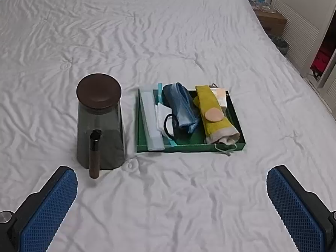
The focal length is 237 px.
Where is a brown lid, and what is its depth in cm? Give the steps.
Position in the image: (99, 91)
Endpoints: (76, 91), (121, 91)
Size in the image = 121 - 76 = 45 px
Actual size ~ 8.6 cm
Distance = focal length * actual size / size in the image = 237 * 8.6 / 45 = 45.3 cm
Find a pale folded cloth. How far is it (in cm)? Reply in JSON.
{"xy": [151, 120], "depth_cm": 61.2}
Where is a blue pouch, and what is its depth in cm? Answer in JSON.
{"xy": [181, 107], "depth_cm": 64.4}
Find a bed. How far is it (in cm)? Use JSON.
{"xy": [108, 39], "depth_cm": 99.0}
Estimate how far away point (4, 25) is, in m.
1.044
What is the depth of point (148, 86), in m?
0.719
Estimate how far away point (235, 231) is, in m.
0.425
